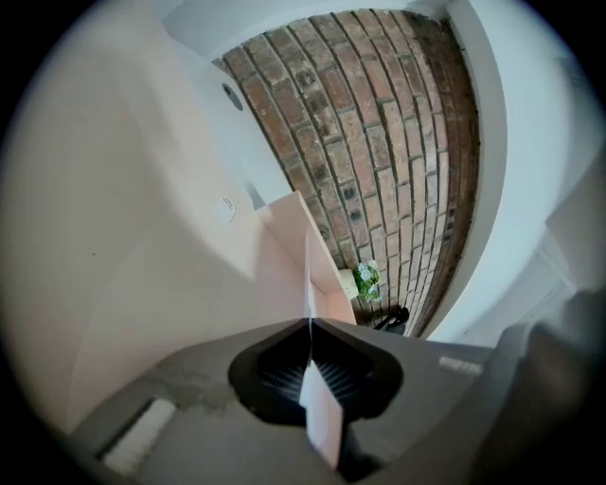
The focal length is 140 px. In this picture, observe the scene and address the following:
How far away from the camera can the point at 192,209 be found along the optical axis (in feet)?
0.247

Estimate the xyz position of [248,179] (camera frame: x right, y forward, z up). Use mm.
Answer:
(-73, 162, 82)

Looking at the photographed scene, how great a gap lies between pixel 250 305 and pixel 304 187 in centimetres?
34.6

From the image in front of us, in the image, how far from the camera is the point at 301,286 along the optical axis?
0.679 ft

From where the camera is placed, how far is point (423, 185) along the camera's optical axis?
1.196 feet

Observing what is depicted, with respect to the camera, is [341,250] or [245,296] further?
[341,250]

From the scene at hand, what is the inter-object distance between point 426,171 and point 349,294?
487mm

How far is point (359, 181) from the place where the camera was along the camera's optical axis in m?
0.368

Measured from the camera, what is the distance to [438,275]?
2.067 feet

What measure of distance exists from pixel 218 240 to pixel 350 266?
535 millimetres

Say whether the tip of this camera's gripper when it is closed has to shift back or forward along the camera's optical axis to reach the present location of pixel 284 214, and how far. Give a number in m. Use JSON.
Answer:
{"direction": "forward", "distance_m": 0.042}

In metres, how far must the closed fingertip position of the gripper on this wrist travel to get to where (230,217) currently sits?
0.105

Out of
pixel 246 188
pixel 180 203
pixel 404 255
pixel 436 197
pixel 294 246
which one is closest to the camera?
pixel 180 203

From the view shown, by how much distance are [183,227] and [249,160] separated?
162 millimetres

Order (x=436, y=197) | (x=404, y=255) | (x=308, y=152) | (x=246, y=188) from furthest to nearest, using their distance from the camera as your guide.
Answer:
(x=404, y=255) > (x=436, y=197) > (x=308, y=152) > (x=246, y=188)

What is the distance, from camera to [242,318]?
0.088 m

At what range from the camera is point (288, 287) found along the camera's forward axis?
0.169 m

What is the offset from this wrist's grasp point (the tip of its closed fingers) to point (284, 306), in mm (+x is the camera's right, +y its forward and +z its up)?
(-32, 36, -12)

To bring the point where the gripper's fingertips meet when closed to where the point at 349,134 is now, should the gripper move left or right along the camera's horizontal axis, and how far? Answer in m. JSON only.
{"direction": "right", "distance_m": 0.099}

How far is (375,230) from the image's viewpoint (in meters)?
0.464

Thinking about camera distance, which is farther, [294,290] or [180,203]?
[294,290]

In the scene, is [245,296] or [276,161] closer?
[245,296]

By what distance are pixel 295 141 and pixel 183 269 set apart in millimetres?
366

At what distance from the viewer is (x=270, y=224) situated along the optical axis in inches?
6.40

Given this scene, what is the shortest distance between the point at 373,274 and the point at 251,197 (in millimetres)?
445

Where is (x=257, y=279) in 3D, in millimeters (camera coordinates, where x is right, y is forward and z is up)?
(-43, 119, -30)

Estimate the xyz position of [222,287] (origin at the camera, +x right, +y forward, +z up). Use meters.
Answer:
(-0.054, 0.082, -0.027)
